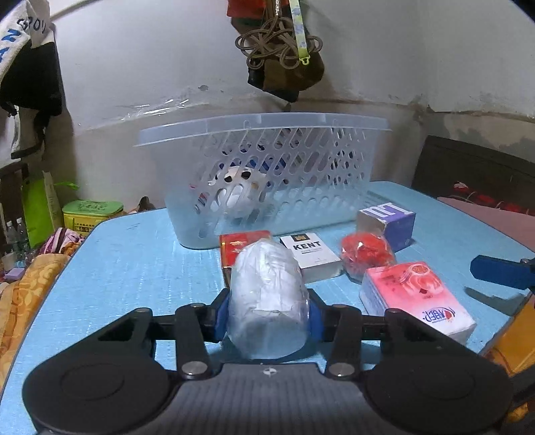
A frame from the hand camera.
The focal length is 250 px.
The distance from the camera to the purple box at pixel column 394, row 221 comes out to 8 inches.
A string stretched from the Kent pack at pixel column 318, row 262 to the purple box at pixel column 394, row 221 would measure 3 inches.
